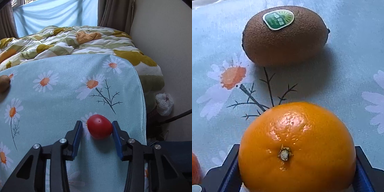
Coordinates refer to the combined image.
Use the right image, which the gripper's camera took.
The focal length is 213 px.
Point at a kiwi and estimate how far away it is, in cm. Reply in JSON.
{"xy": [285, 34], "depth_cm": 13.8}
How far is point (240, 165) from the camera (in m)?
0.094
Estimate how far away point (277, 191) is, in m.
0.081
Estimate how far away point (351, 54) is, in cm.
17.0
